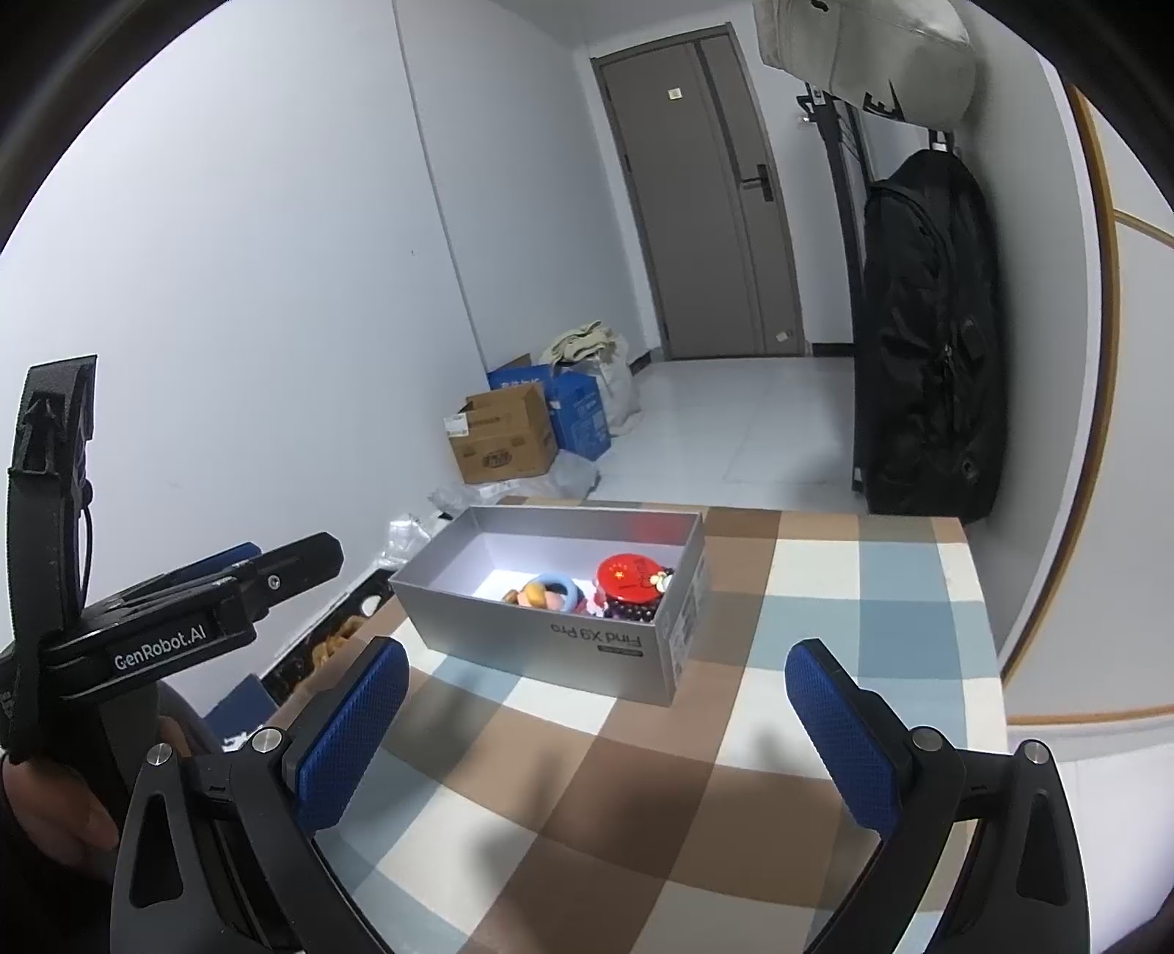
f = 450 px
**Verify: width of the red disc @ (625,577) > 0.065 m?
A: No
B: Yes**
A

